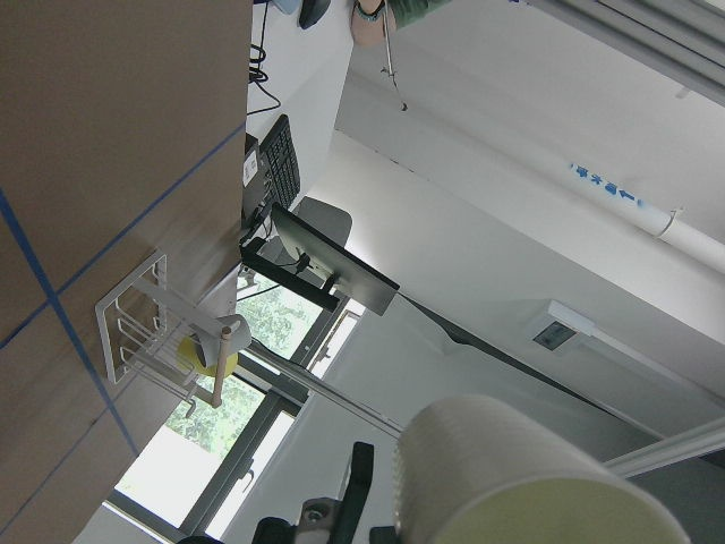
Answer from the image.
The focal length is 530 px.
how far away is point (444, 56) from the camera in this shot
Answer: 2.71 m
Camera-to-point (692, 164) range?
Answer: 2.52 m
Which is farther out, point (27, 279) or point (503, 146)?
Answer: point (503, 146)
